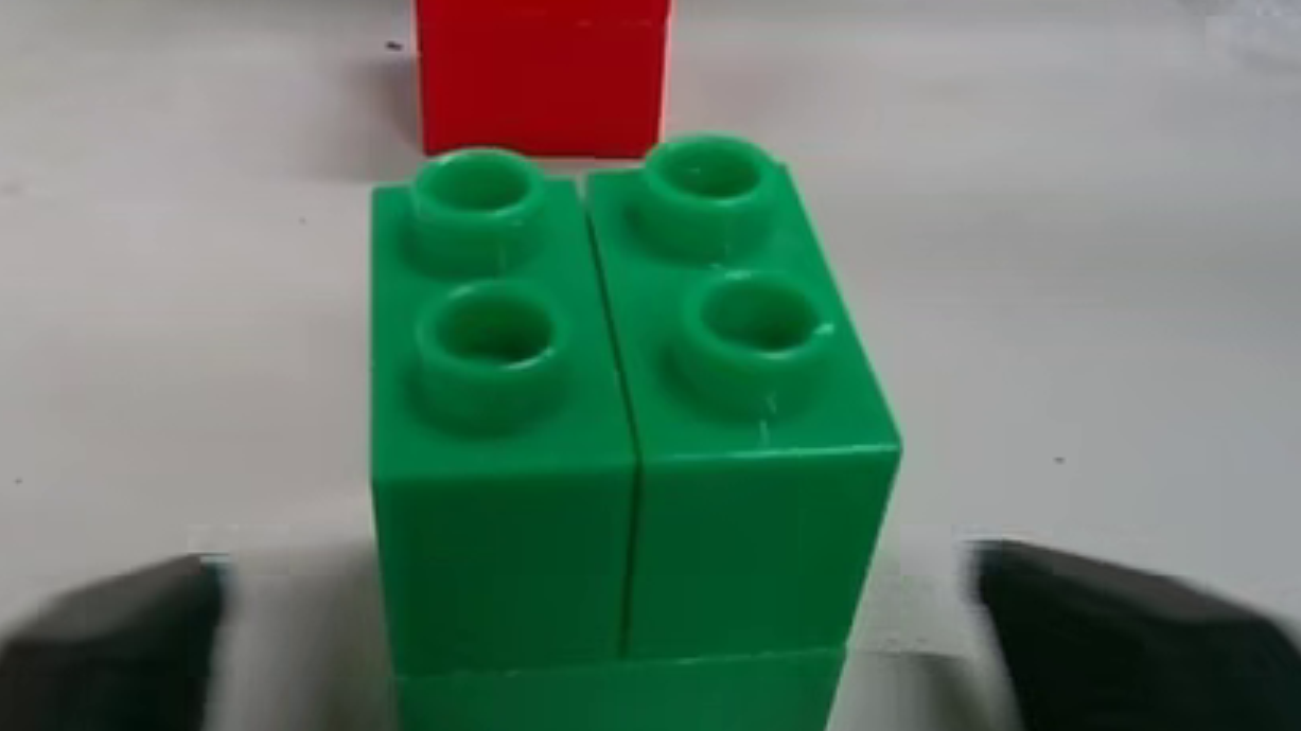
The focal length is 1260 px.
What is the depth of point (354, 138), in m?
0.177
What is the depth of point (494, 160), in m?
0.098
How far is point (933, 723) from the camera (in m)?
0.104
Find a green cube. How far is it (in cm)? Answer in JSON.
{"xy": [765, 430], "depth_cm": 7.9}
